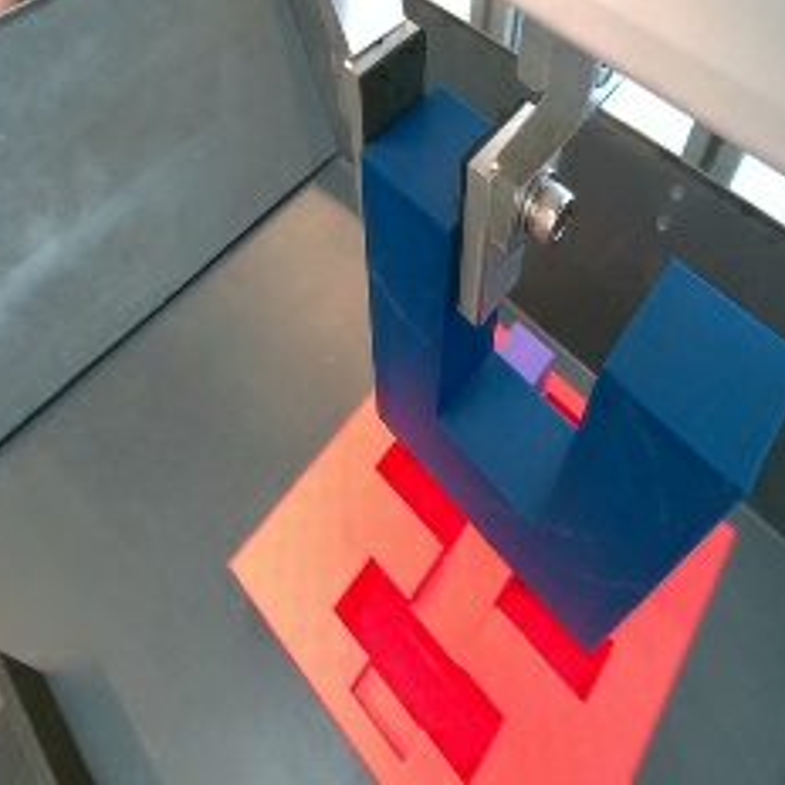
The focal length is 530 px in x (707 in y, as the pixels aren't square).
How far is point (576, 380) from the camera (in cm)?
46.0
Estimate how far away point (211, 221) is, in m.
0.504
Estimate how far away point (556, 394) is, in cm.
38.1
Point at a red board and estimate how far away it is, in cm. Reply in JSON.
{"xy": [417, 637], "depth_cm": 34.6}
